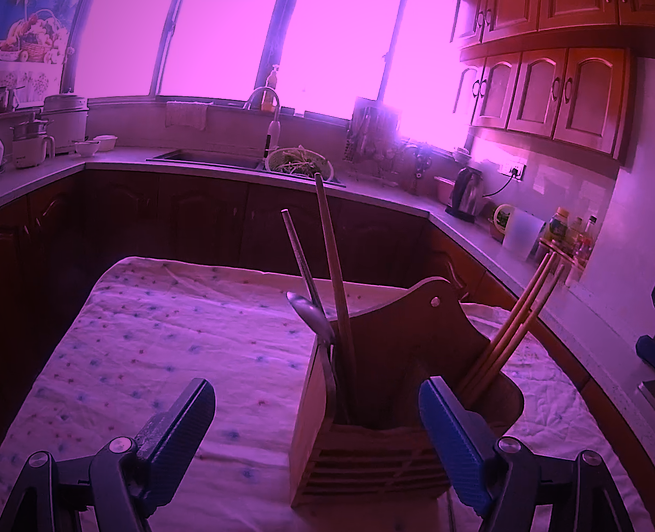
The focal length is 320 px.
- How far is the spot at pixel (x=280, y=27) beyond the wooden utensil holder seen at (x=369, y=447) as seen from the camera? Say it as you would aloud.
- One hundred twenty-eight centimetres.
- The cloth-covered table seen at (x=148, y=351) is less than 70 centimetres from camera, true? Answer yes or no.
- Yes.
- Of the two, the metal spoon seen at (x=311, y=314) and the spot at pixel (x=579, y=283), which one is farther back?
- The spot at pixel (x=579, y=283).
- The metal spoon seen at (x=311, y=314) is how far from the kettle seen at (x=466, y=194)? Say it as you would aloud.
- One hundred thirty centimetres.
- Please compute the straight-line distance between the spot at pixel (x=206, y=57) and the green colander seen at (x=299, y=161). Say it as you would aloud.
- Ninety-four centimetres.
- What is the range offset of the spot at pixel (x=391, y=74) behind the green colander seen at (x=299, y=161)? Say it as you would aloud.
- Twenty-six centimetres.
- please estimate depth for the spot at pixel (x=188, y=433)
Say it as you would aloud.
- Eight centimetres.
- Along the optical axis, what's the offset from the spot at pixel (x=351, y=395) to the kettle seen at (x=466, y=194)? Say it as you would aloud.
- One hundred nine centimetres.
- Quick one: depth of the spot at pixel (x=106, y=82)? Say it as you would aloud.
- One hundred thirty-eight centimetres.
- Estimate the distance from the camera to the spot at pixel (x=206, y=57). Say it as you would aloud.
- One hundred forty-seven centimetres.
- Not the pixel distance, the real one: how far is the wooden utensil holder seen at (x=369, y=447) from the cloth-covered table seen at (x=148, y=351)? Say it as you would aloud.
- Twenty-seven centimetres.
